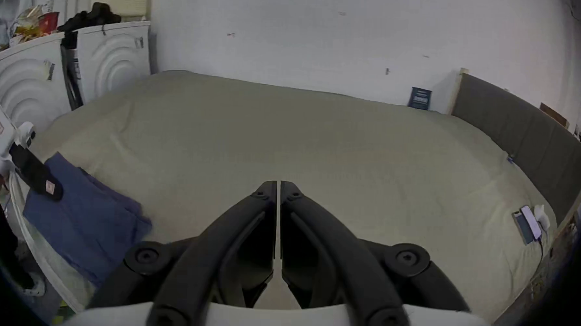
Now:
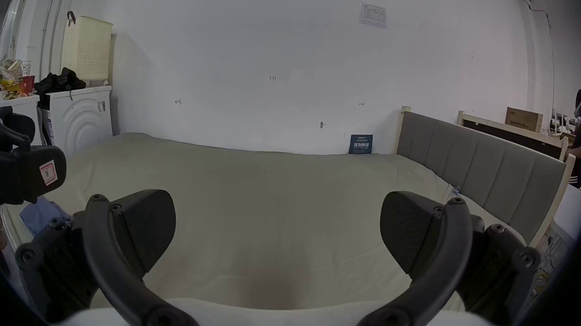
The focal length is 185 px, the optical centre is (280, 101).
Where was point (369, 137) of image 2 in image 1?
[428, 93]
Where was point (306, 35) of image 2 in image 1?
out of view
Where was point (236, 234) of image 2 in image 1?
[338, 177]
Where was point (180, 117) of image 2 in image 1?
[233, 51]
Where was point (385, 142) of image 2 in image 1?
[442, 101]
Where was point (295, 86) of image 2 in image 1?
[364, 26]
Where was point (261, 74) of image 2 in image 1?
[330, 9]
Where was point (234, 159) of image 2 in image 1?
[298, 97]
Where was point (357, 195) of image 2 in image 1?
[433, 144]
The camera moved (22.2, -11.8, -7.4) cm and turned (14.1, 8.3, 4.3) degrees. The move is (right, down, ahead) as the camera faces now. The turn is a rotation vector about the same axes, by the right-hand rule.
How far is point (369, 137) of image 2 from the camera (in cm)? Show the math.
Same point in image 1: (428, 93)
Lens distortion: too large to triangulate
Estimated depth ≈ 120.0 cm
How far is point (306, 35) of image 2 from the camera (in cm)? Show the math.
Same point in image 1: out of view, so can't triangulate
Estimated depth ≈ 111.9 cm
